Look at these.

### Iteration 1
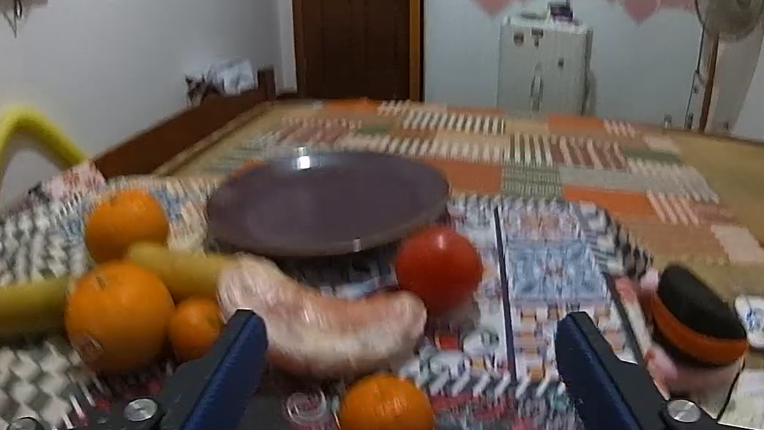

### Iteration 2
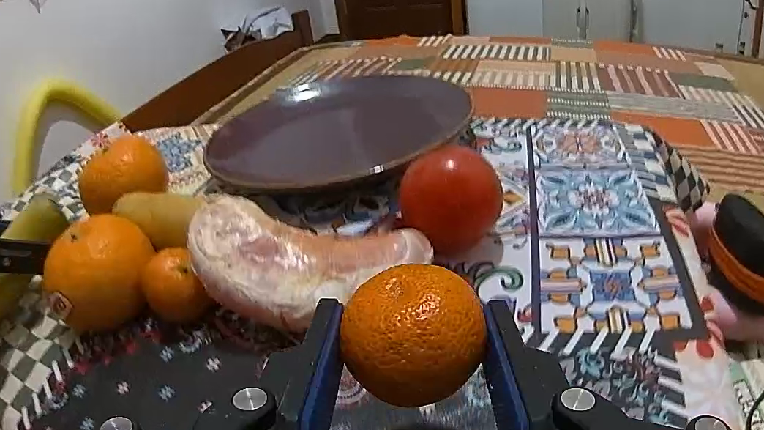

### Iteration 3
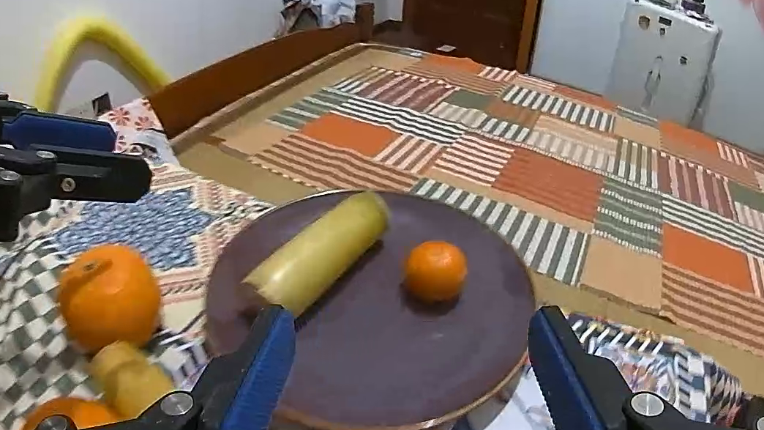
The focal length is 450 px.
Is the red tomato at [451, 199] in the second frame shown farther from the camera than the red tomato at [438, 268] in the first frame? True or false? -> false
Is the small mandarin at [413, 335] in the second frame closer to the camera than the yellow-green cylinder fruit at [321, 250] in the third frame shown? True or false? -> true
